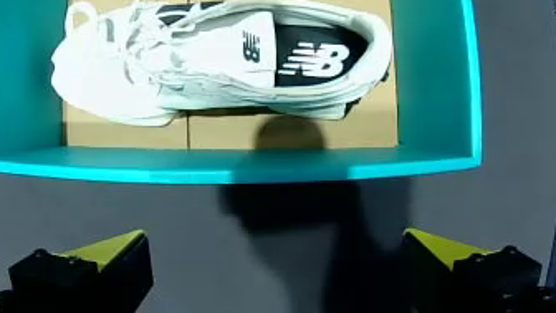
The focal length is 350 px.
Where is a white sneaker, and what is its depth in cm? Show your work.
Position in the image: (144, 62)
Endpoints: (220, 3), (222, 107)
Size in pixels = sqrt((222 - 220)^2 + (107 - 3)^2) = 104 px
Actual size: about 7.4 cm
Distance from the camera = focal length * actual size / size in pixels = 350 * 7.4 / 104 = 24.9 cm
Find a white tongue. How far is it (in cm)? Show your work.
Position in the image: (232, 45)
Endpoints: (177, 48), (275, 48)
Size in pixels = 275 - 177 = 98 px
Actual size: about 6.9 cm
Distance from the camera = focal length * actual size / size in pixels = 350 * 6.9 / 98 = 24.6 cm
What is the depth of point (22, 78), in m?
0.254
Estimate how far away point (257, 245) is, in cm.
33.9
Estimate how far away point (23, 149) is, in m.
0.253
